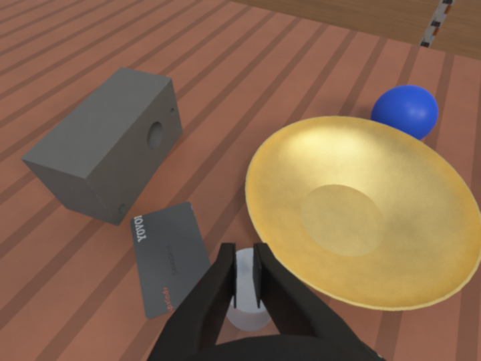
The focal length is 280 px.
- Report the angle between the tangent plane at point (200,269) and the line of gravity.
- 90 deg
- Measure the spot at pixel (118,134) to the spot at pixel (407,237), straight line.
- 0.241 m
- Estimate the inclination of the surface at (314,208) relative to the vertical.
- 90 deg
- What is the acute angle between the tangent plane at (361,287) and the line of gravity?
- 55 deg
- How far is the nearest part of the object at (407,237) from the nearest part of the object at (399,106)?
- 0.014 m
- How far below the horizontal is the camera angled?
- 53 deg
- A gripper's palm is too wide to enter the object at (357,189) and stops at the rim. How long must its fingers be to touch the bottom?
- 0.041 m
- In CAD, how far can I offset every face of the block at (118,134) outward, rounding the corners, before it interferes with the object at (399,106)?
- 0.198 m
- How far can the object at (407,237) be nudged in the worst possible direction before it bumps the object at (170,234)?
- 0.049 m
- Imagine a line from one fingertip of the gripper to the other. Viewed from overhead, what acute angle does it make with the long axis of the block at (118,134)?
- 70 deg
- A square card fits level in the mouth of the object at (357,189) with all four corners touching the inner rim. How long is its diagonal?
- 0.167 m
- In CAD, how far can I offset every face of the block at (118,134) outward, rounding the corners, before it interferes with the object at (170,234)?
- 0.007 m
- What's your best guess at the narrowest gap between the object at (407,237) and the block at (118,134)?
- 0.095 m
